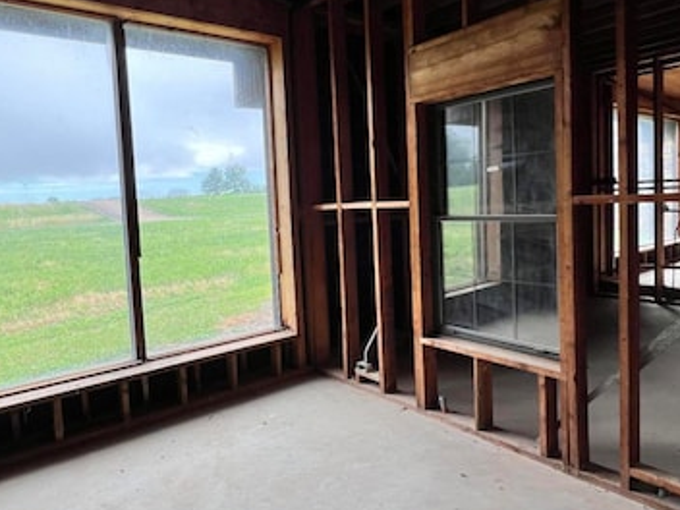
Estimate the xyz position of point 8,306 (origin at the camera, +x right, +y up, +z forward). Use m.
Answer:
(-2.24, -0.34, 3.33)

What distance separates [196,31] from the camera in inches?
159

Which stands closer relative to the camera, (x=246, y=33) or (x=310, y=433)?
(x=310, y=433)

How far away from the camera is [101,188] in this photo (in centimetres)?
366

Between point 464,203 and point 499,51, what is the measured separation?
1.01 meters

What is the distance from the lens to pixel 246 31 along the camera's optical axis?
165 inches

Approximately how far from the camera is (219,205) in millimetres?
4324

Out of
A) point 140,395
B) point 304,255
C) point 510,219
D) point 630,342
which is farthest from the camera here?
point 304,255

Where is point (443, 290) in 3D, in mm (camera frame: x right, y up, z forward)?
(739, -246, 3718)

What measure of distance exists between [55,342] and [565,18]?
3810mm

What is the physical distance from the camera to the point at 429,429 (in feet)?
11.5

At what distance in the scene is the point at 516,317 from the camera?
3.28 m

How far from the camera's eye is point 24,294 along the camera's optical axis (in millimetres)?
3383

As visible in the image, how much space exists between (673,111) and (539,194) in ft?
29.4

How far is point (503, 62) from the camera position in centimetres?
293

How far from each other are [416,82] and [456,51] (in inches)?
14.8

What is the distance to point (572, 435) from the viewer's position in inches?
113

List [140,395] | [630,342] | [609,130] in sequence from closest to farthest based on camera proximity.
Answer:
[630,342] < [140,395] < [609,130]

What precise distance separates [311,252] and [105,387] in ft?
6.70

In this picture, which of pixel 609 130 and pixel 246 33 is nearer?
pixel 246 33

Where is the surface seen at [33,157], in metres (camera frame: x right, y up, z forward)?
(-2.12, 0.68, 3.36)

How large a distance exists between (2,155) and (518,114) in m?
3.35
